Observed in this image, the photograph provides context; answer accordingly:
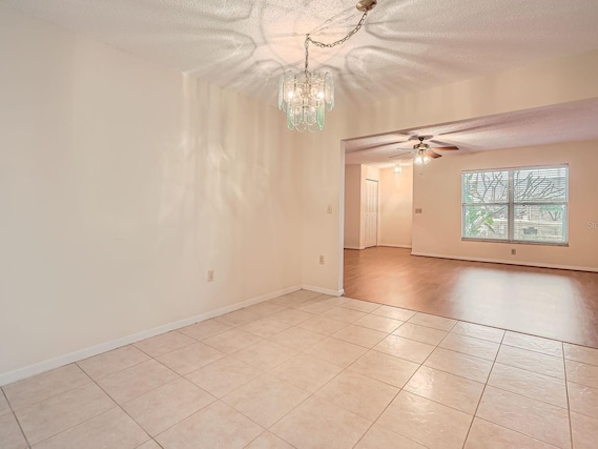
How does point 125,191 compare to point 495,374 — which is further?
point 125,191

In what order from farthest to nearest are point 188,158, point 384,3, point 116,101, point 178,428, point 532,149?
point 532,149, point 188,158, point 116,101, point 384,3, point 178,428

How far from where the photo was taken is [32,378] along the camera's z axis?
200 cm

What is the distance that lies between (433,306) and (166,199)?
3.14 m

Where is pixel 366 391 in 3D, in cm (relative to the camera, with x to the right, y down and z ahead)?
(42, 104, 188)

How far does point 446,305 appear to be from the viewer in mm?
3599

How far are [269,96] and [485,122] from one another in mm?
3051

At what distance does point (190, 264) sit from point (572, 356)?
3293 millimetres

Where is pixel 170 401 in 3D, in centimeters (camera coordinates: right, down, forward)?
(-76, 104, 176)

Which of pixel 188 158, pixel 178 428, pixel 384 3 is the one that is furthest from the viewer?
pixel 188 158

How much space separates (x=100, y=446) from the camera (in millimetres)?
1413

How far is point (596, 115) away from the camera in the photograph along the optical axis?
4082 mm

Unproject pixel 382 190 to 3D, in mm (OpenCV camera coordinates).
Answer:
(2582, -1051, 9461)

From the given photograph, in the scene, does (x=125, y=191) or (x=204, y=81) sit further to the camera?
(x=204, y=81)

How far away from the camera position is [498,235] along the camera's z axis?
661 centimetres

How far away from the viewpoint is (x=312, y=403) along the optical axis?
1.76m

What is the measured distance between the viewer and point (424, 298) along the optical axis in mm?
3885

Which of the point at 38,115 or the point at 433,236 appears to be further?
the point at 433,236

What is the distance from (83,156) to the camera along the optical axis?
223 centimetres

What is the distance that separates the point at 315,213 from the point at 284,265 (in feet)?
2.71

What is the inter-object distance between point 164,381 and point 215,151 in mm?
2139

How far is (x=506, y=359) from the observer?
91.8 inches

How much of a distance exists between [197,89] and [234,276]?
1988 mm
